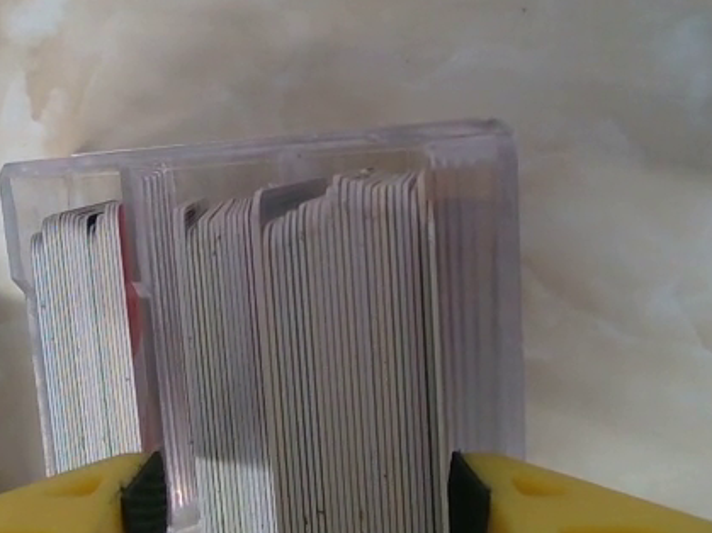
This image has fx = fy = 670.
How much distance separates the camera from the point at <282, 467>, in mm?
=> approximately 99 mm
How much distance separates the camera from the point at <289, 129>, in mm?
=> approximately 161 mm
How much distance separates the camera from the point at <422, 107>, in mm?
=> approximately 153 mm
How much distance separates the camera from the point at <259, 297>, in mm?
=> approximately 98 mm
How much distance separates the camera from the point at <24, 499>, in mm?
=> approximately 74 mm
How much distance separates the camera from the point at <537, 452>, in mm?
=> approximately 161 mm
